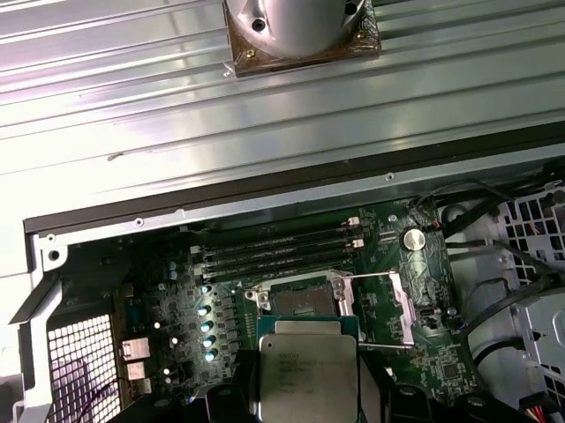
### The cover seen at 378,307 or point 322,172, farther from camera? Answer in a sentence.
I think the cover seen at 378,307.

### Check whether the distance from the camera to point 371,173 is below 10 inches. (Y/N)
Y

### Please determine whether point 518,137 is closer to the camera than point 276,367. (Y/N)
N

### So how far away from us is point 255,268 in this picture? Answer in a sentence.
The camera is 13.0 inches from point 255,268.

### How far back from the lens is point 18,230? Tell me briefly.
7.4 inches, roughly.

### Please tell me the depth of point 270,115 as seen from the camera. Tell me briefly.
Looks like 14.8 inches.

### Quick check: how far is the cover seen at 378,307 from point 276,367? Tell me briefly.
About 8.0 inches, straight-line.

